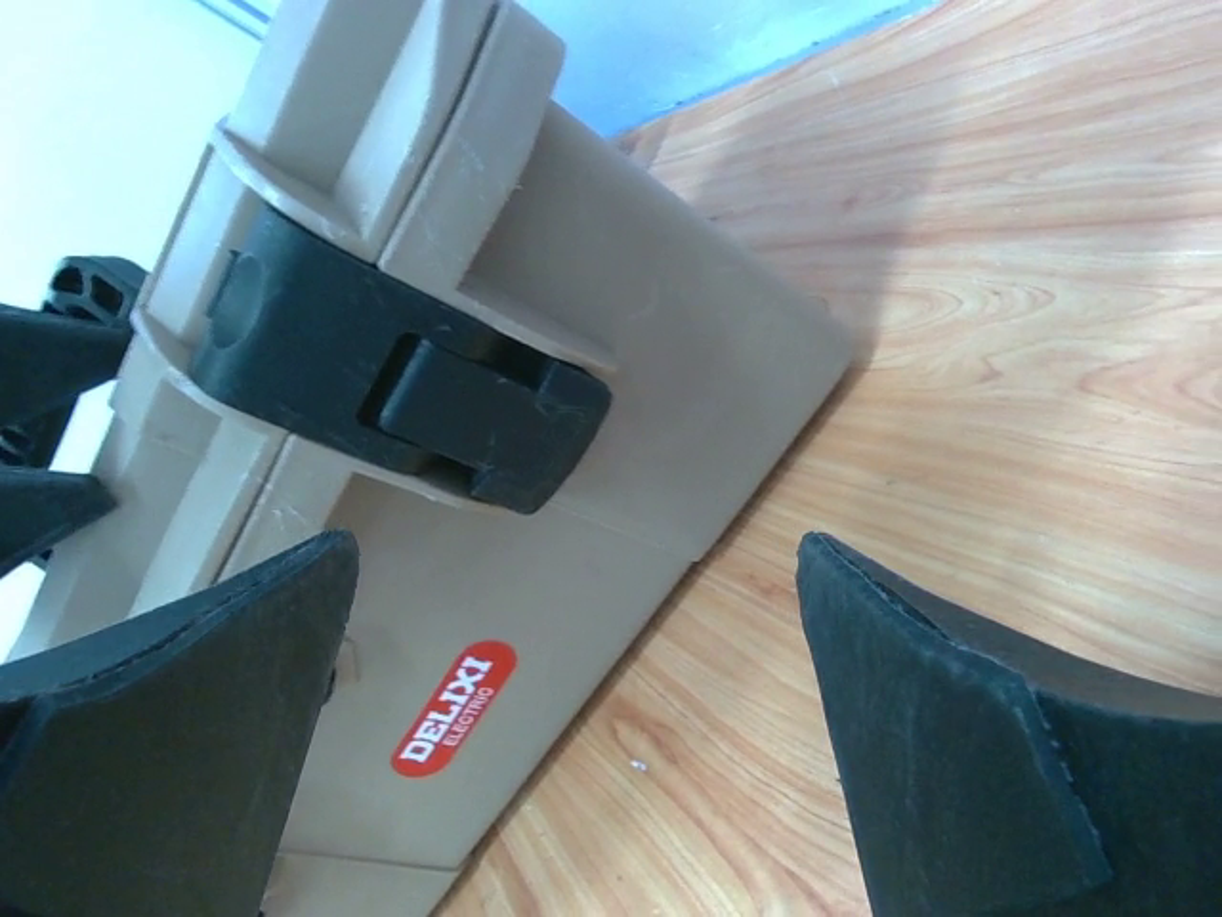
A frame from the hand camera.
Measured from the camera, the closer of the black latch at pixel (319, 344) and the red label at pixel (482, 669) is the black latch.
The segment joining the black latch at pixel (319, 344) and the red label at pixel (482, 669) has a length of 16 cm.
